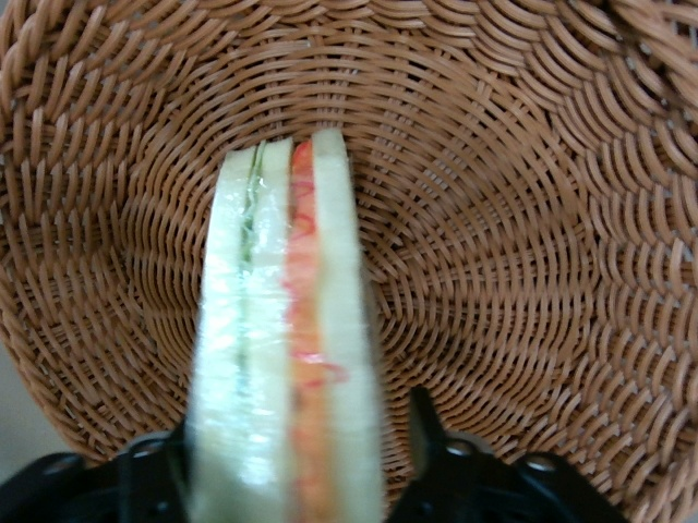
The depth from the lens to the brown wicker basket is 0.16 m.
